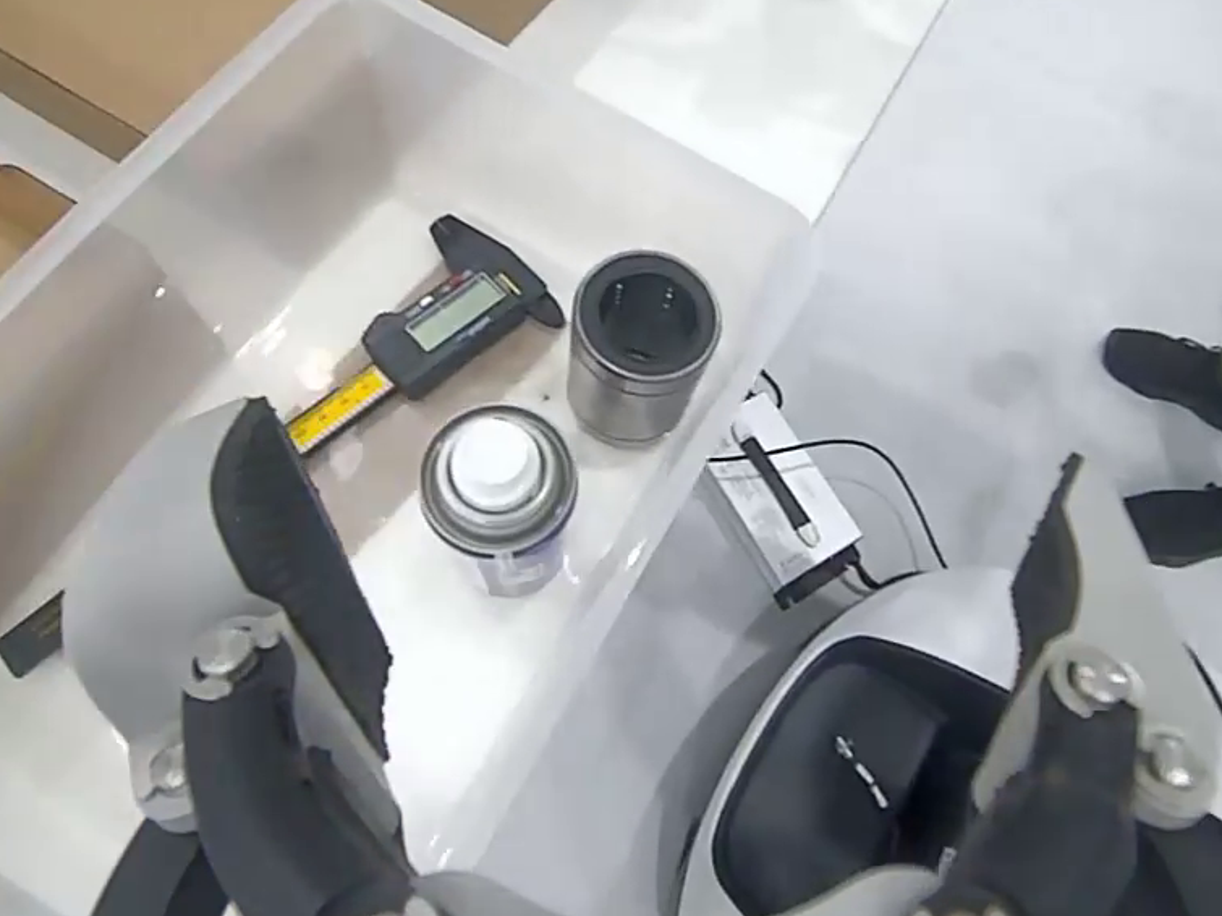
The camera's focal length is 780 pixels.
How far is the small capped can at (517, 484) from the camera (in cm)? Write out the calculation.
True span ≈ 4.1 cm
Edge pixels: (450, 545), (564, 443)
Apparent span = √((564 − 450)² + (545 − 443)²) = 153 px
Distance from the camera = focal length × true span / apparent span = 780 × 4.1 / 153 = 20.9 cm
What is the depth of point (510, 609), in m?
0.29
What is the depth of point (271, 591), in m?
0.09
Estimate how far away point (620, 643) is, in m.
1.04
